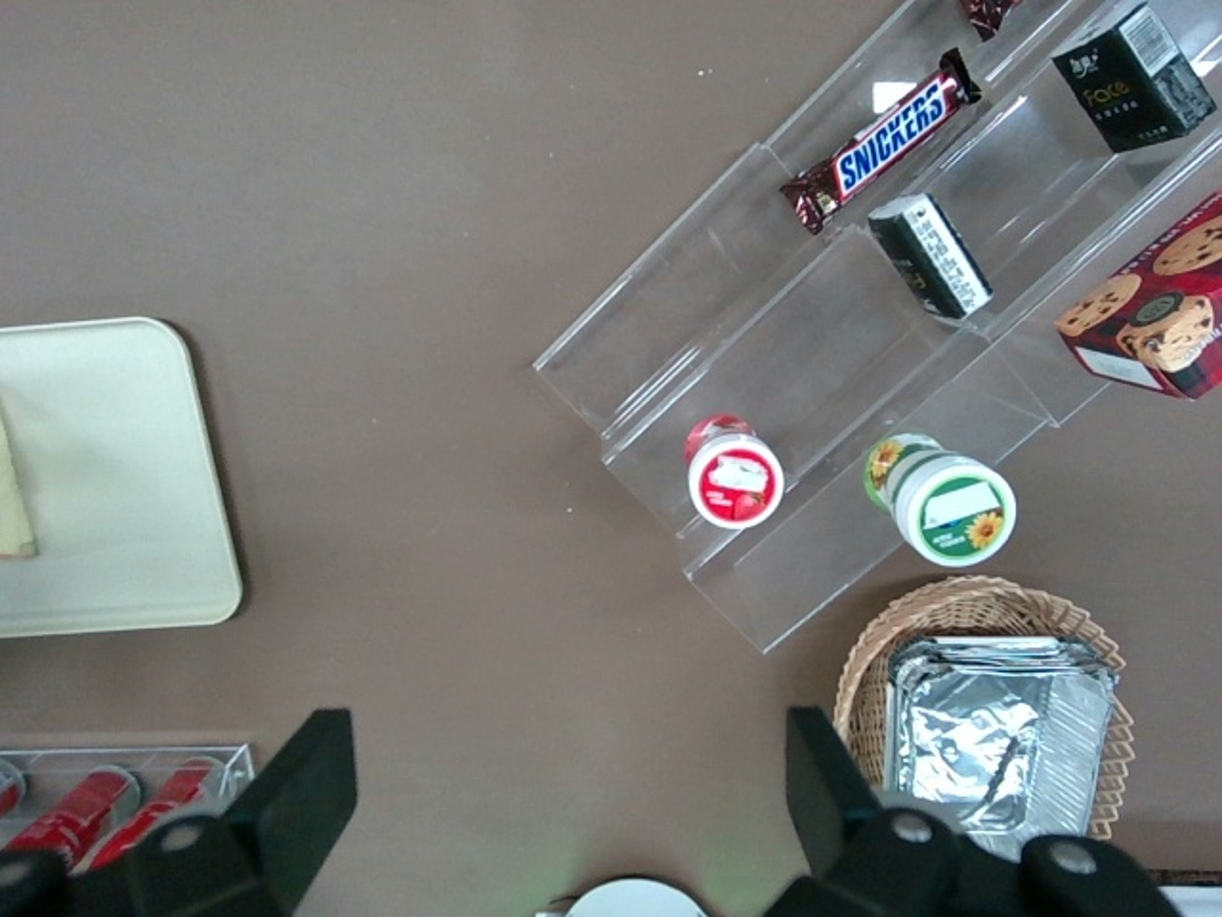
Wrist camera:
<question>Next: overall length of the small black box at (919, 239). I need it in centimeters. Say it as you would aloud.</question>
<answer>Eight centimetres</answer>
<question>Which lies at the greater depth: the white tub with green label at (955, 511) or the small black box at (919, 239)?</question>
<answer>The small black box</answer>
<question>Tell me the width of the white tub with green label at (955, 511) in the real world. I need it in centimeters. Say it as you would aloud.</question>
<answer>Five centimetres</answer>
